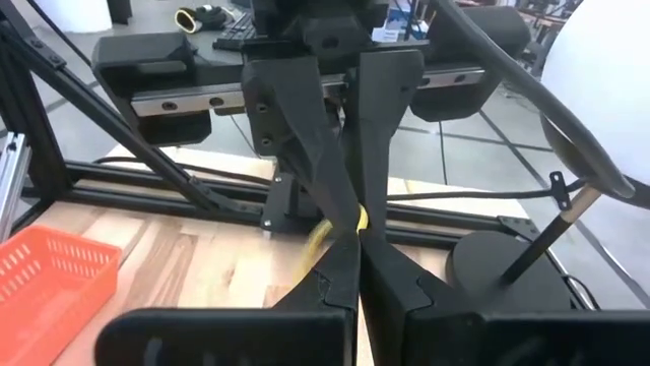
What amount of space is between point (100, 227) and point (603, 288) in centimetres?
220.4

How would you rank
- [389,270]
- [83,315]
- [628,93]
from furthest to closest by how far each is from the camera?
[83,315], [628,93], [389,270]

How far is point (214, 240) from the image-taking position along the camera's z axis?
0.453 m

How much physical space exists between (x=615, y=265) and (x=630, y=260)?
140 mm

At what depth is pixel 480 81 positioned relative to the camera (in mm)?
172

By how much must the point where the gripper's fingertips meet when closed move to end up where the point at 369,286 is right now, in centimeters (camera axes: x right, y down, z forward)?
(0.1, 0.8, -2.2)

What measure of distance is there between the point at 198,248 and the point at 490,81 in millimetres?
394

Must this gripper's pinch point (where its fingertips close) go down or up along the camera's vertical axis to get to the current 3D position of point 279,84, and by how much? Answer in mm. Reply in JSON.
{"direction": "up", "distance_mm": 57}

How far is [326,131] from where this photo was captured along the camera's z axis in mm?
130

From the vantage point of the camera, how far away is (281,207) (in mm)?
486

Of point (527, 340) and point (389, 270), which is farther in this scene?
point (389, 270)

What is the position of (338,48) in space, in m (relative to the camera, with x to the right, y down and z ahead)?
(0.006, -0.061, 0.145)

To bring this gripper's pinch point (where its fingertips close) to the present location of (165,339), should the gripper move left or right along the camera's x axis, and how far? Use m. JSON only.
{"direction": "left", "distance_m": 0.028}

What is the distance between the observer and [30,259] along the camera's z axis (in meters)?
0.354

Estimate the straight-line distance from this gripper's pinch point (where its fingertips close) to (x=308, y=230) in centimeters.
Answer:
36.4

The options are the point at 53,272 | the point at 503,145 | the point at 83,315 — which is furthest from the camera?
the point at 503,145

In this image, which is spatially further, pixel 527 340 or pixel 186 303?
pixel 186 303

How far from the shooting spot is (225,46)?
92.6 cm

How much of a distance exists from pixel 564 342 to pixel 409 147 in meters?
2.701

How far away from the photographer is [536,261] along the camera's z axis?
1.478 ft

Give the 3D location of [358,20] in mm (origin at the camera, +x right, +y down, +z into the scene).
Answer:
(14, -72, 143)

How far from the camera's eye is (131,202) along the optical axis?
18.49 inches

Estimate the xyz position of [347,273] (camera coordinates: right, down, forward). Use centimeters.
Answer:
(0.5, 1.9, 7.3)

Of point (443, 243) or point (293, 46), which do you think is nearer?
point (293, 46)

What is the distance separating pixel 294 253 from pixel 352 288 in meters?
0.397

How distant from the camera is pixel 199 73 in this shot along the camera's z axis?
0.477ft

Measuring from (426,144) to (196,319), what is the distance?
2828 millimetres
